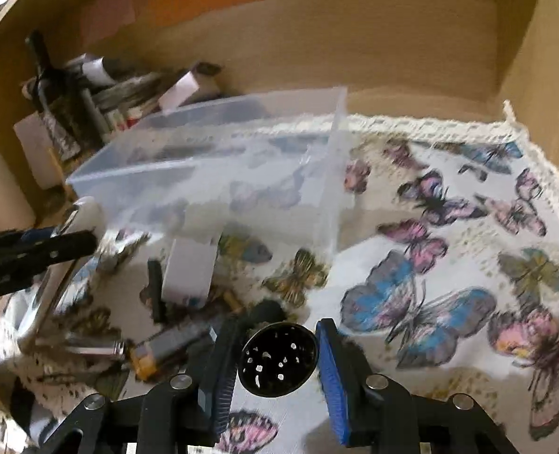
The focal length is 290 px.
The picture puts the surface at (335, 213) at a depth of 184mm.
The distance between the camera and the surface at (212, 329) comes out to 149mm.
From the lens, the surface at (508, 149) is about 257mm away.
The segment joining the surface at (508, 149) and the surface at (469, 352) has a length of 276mm.
